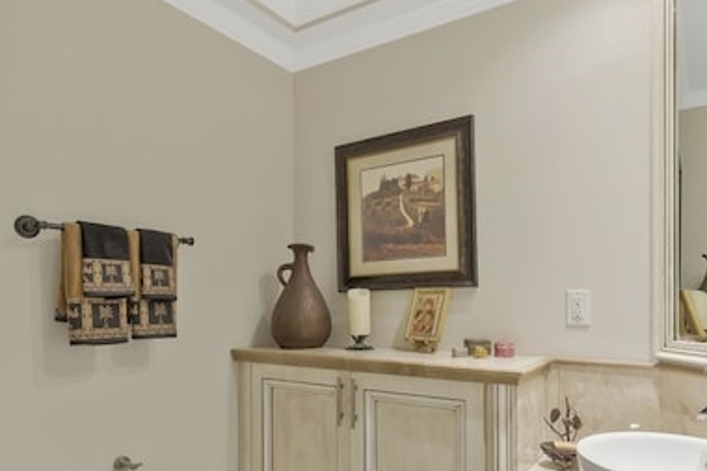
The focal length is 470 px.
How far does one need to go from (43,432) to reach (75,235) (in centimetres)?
59

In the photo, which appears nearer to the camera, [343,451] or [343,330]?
[343,451]

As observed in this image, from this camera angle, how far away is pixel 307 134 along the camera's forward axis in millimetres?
2385

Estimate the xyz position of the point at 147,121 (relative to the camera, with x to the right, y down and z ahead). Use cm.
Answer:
(-72, -38, 180)

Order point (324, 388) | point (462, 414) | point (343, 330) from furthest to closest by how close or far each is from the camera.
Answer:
point (343, 330), point (324, 388), point (462, 414)

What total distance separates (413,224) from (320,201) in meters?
0.52

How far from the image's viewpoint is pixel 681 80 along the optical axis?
146cm

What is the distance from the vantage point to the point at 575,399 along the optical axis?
1494 mm

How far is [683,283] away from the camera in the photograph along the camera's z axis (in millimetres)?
1375

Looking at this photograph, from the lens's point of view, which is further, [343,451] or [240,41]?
[240,41]

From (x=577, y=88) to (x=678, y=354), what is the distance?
953 mm

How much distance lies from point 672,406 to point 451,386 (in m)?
0.68

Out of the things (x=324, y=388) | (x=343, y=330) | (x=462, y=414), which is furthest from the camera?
(x=343, y=330)

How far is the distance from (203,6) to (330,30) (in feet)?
1.77

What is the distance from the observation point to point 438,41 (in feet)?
6.68

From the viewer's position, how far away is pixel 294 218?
2368mm

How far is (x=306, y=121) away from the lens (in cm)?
240

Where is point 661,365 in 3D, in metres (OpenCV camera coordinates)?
(0.97, 0.41, 1.37)

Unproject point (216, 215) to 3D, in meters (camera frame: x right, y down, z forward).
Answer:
(-0.54, -0.06, 1.98)

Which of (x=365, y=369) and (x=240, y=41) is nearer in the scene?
(x=365, y=369)

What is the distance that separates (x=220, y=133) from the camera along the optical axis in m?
2.06

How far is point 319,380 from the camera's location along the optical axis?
5.58ft

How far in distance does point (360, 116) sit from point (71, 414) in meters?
1.60
